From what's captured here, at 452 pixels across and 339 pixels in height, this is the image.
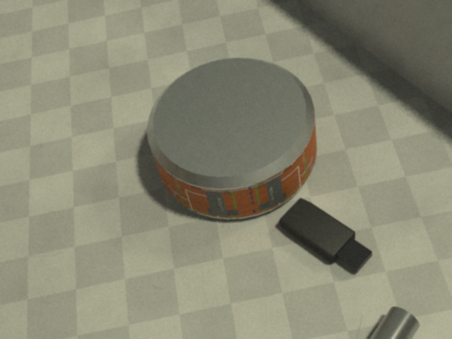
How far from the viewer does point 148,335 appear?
1.072ft

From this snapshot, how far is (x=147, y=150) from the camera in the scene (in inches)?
15.41

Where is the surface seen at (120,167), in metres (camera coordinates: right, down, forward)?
(-0.058, -0.001, 0.387)

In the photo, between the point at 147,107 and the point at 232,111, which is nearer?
the point at 232,111

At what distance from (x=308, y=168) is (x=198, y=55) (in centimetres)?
11.7

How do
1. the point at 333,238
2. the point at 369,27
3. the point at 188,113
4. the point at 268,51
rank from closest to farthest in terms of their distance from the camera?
the point at 333,238
the point at 188,113
the point at 369,27
the point at 268,51

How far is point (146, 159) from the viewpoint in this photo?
1.273 ft

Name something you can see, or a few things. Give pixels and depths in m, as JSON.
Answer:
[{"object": "plug", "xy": [324, 235], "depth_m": 0.335}]

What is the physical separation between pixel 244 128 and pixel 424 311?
4.68 inches

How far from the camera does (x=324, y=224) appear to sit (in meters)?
0.34

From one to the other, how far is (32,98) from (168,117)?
4.53 inches

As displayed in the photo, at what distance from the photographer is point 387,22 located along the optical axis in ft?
1.24

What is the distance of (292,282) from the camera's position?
33.2cm

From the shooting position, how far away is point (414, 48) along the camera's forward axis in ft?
1.22

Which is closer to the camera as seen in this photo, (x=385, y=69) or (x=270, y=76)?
(x=270, y=76)

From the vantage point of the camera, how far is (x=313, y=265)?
336 millimetres

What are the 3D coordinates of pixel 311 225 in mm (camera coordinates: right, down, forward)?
(41, 27, 339)
